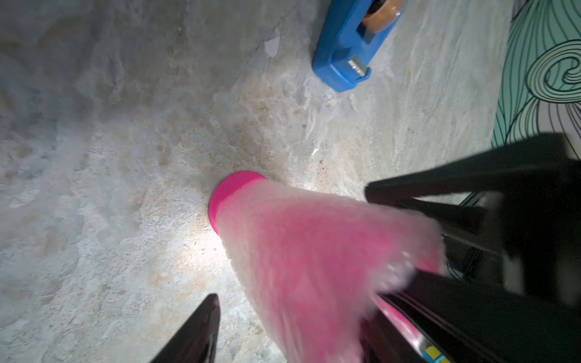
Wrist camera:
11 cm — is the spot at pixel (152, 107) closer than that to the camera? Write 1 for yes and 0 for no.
0
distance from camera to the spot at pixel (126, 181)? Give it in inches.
6.5 in
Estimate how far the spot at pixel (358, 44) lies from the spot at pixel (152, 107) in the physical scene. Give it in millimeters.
197 mm
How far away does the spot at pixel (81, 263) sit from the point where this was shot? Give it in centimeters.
16.4 cm
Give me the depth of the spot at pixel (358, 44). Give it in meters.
0.201 m
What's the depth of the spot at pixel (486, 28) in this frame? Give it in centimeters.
37.0 cm
